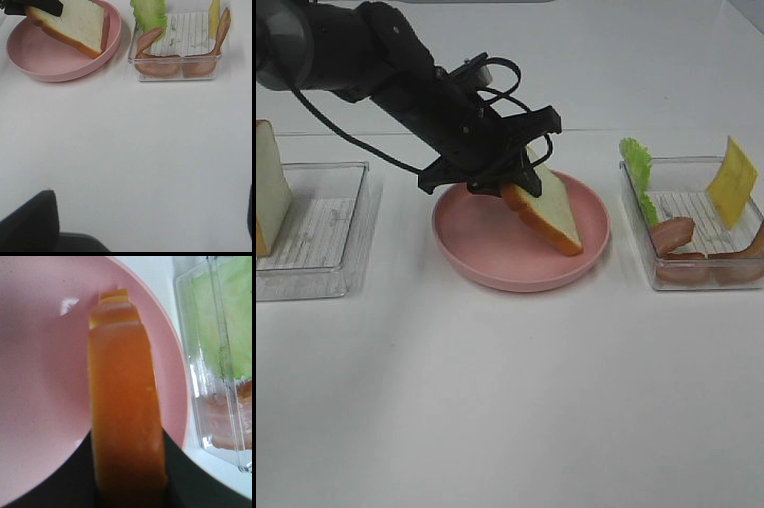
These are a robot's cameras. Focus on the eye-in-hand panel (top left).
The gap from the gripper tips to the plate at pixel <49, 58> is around 0.449 metres.
